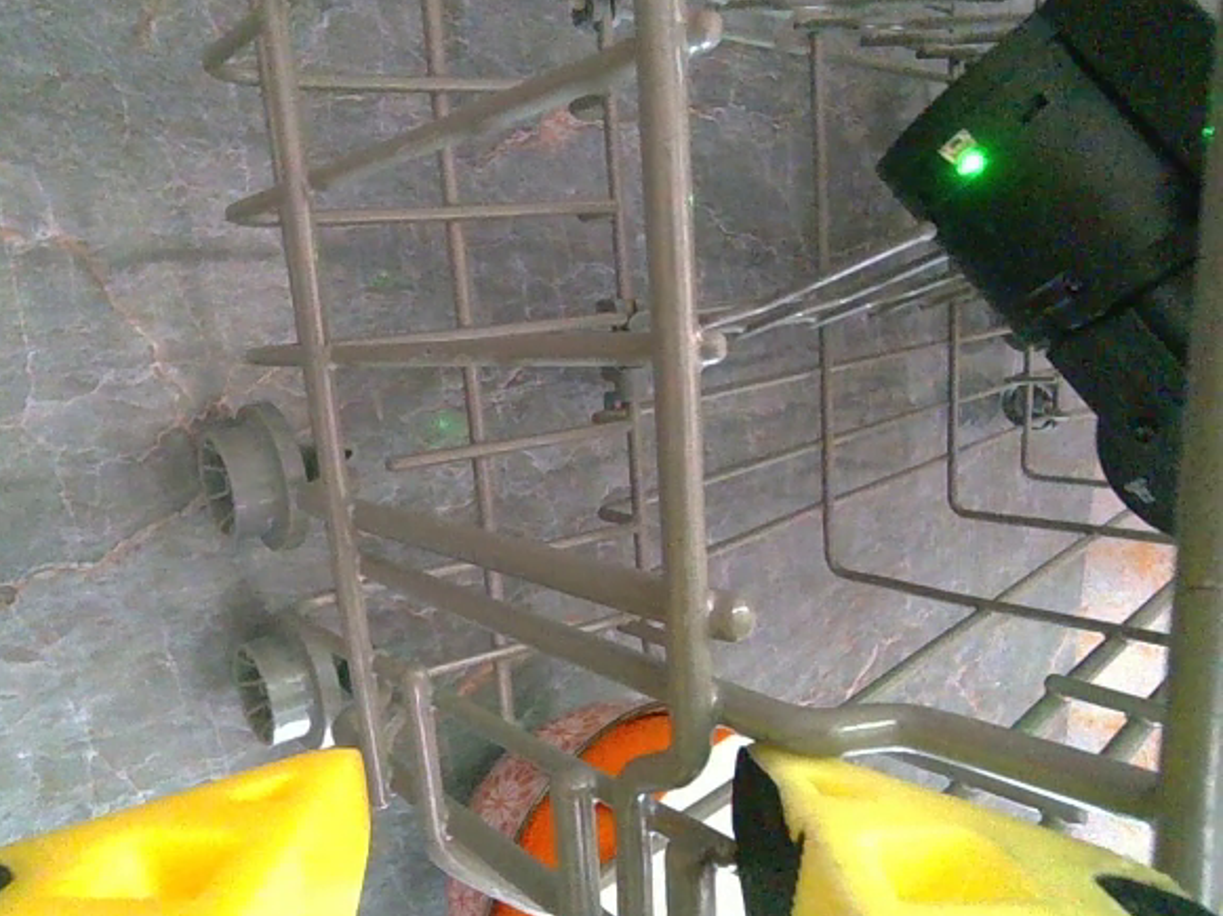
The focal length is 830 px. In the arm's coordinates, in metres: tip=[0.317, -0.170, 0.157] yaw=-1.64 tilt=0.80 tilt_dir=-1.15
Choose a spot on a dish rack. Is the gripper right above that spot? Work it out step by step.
Dish rack: pixel (281, 487)
Going straight down, the gripper lands at: (155, 580)
Error right in the image: about 0.015 m
Error up in the image: about 0.024 m
Image right, in the arm's axes = (cos(yaw), sin(yaw)) = (cos(-1.64), sin(-1.64)) = (-0.069, -0.998)
Image up, in the arm's axes = (-sin(yaw), cos(yaw)) = (0.998, -0.069)
Move = error right * image right + error up * image up = 0.015 * (-0.069, -0.998) + 0.024 * (0.998, -0.069) = (0.023, -0.017) m
New position = tip + move = (0.317, -0.170) + (0.023, -0.017) = (0.340, -0.187) m
Distance to move = sqrt(0.023^2 + (-0.017)^2) = 0.029 m
Lined up (within 0.02 m)? 0.029 >= 0.02, so no
